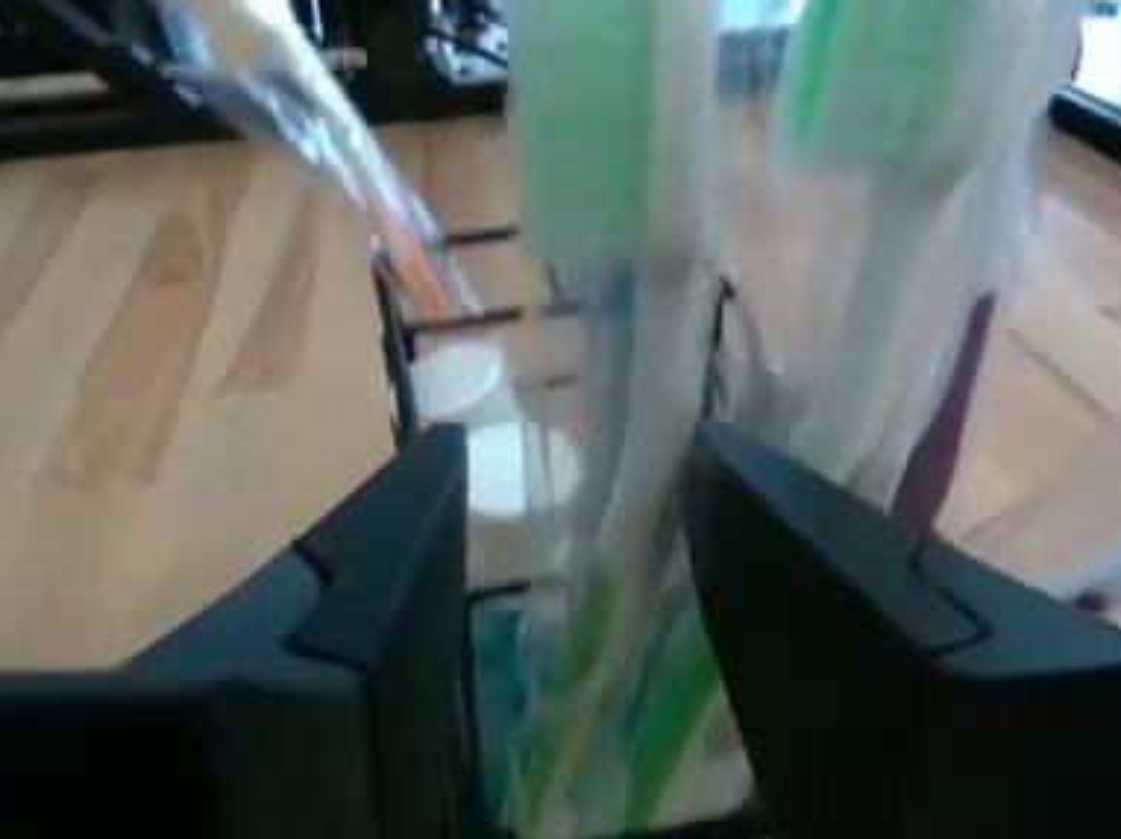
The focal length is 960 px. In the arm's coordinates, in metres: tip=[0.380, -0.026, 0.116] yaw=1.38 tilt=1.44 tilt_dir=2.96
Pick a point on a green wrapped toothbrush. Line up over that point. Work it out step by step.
Green wrapped toothbrush: pixel (603, 139)
Going straight down, the gripper lands at: (594, 470)
Gap right in the image ≈ 0.003 m
Gap up in the image ≈ -0.004 m
Image right, in the arm's axes = (cos(yaw), sin(yaw)) = (cos(1.38), sin(1.38)) = (0.190, 0.982)
Image up, in the arm's axes = (-sin(yaw), cos(yaw)) = (-0.982, 0.190)
Move = gap right * image right + gap up * image up = 0.003 * (0.190, 0.982) + (-0.004) * (-0.982, 0.190) = (0.004, 0.002) m
Target = tip + move = (0.380, -0.026) + (0.004, 0.002) = (0.384, -0.024) m
Distance to move = sqrt(0.004^2 + 0.002^2) = 0.004 m
Already lined up (within 0.02 m)? 0.004 < 0.02, so yes
